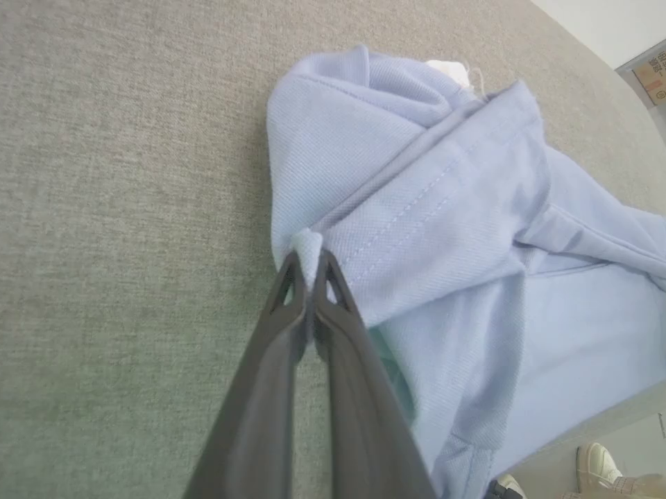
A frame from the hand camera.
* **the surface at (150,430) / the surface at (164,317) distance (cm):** 3.9
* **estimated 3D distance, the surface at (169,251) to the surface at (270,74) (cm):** 9.3
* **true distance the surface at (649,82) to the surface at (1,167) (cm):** 328.4
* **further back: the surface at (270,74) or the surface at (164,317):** surface at (270,74)
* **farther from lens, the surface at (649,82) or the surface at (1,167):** surface at (649,82)
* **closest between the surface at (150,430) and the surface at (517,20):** surface at (150,430)
